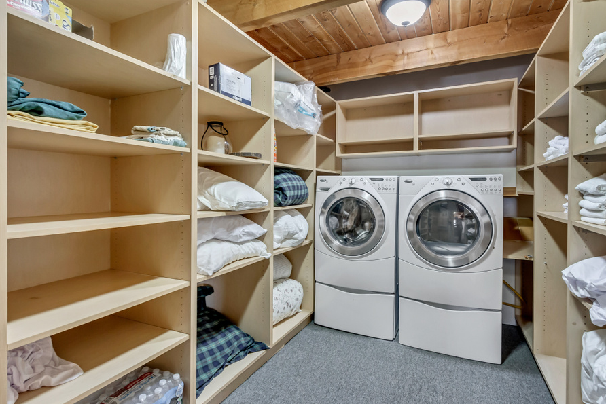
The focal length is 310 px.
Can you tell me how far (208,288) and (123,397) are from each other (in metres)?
0.82

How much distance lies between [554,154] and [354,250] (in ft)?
4.58

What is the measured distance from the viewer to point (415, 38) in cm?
267

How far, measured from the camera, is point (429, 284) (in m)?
2.17

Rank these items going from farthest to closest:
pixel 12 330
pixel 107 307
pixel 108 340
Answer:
pixel 108 340 > pixel 107 307 > pixel 12 330

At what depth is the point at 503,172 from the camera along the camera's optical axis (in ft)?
8.71

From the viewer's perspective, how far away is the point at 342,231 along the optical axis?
257 centimetres

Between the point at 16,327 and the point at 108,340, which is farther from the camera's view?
the point at 108,340

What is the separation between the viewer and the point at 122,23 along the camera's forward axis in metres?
1.53

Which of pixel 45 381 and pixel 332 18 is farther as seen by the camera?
pixel 332 18

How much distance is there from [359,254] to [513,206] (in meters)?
1.49

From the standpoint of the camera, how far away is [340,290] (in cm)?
249

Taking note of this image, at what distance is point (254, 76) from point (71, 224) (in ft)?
4.71

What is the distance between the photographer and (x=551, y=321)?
6.61ft

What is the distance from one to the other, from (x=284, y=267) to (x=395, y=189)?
107cm

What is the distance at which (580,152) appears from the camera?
1309 mm

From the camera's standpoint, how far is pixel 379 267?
2.34 metres

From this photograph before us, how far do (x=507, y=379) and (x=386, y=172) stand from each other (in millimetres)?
1856

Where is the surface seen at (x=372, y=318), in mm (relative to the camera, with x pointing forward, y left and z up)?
(2381, -537, -895)

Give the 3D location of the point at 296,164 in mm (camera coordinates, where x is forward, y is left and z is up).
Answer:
(2593, 54, 322)

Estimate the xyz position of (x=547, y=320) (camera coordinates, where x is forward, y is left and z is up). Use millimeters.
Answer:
(2018, -1600, -773)

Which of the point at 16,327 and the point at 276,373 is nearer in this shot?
the point at 16,327

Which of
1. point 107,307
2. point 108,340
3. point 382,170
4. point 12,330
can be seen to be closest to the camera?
point 12,330
